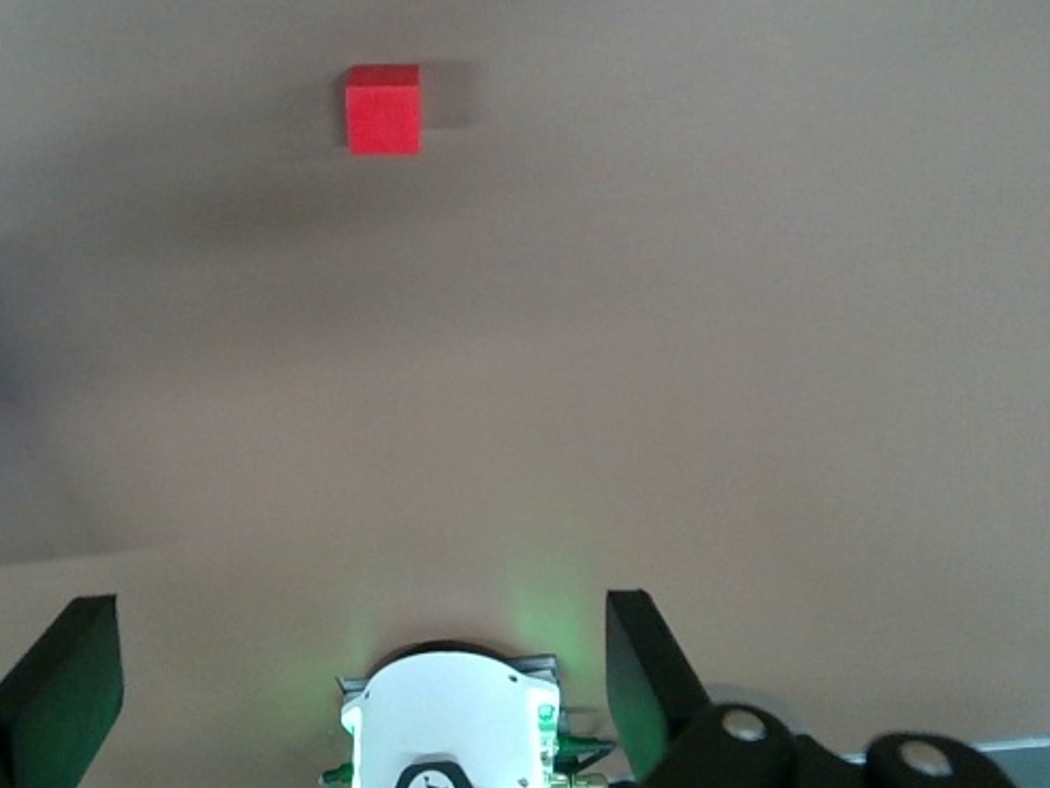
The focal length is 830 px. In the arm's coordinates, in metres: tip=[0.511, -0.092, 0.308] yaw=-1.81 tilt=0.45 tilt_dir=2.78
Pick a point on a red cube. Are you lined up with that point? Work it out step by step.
Red cube: at (383, 109)
Spot straight below the gripper: (424, 101)
Error right in the picture: about -0.019 m
Error up in the picture: about 0.006 m
Picture right, in the arm's axes = (cos(yaw), sin(yaw)) = (cos(-1.81), sin(-1.81)) = (-0.237, -0.972)
Picture up, in the arm's axes = (-sin(yaw), cos(yaw)) = (0.972, -0.237)
Move = error right * picture right + error up * picture up = -0.019 * (-0.237, -0.972) + 0.006 * (0.972, -0.237) = (0.010, 0.017) m
New position = tip + move = (0.511, -0.092) + (0.010, 0.017) = (0.521, -0.075) m
Length of the move = sqrt(0.010^2 + 0.017^2) = 0.01972 m
Lined up (within 0.02 m)? 0.01972 < 0.02, so yes
